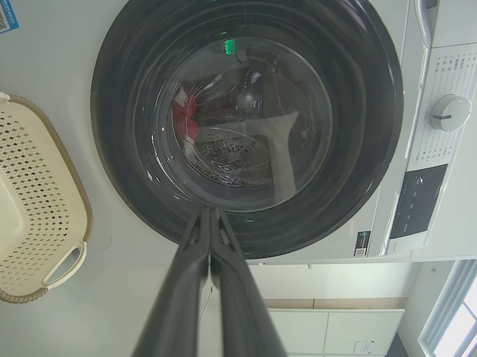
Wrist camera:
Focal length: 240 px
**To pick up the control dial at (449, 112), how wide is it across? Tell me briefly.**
Around 4.9 cm across.

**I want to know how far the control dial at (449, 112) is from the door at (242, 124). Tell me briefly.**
Close to 30.1 cm.

